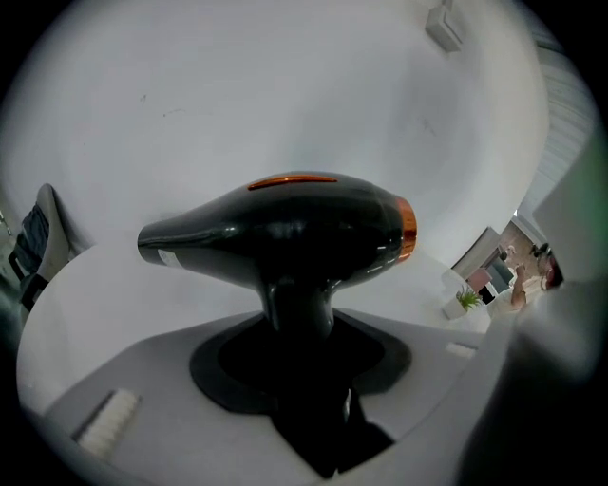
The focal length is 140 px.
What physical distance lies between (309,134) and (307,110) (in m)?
0.042

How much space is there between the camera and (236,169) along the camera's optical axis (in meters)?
0.239

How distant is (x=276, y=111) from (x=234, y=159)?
0.374 feet

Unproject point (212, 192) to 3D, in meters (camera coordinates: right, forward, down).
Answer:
(-0.188, 0.257, -0.102)

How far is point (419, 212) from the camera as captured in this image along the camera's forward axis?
373 mm

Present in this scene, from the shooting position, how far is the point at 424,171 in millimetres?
288

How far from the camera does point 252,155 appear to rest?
0.228 m

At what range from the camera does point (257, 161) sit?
0.779 ft

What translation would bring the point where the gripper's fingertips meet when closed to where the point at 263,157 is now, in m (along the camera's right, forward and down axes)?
(-0.082, 0.124, -0.208)

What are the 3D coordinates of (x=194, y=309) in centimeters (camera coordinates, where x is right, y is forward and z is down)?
(-27.3, 28.5, 17.0)

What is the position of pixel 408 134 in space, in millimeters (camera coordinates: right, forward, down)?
(226, 226, -234)

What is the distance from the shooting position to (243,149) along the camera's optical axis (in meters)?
0.219

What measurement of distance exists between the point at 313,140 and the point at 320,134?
0.017 m

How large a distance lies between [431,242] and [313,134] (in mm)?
575

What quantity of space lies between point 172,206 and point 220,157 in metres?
0.170

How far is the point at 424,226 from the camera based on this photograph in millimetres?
417

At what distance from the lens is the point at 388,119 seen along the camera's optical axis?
206 millimetres

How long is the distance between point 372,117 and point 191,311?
1.941ft

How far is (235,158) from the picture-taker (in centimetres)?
22.5
